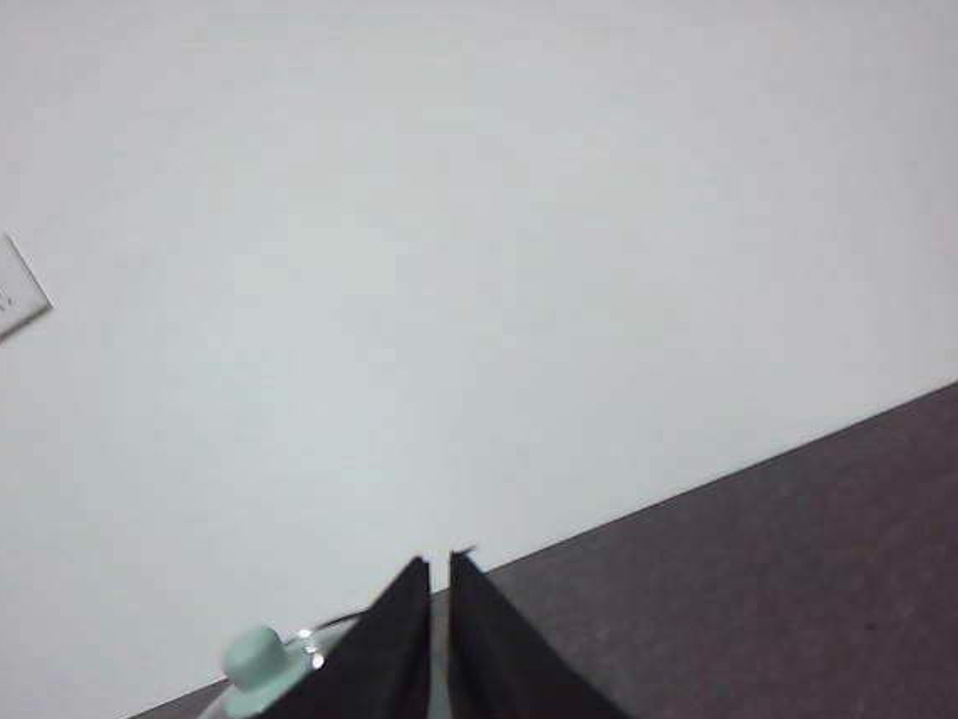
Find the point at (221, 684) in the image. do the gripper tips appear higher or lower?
higher
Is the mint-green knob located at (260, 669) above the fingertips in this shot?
no
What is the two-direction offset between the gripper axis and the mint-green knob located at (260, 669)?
left 0.088 metres, then down 0.192 metres
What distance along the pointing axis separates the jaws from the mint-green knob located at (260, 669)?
around 0.202 metres
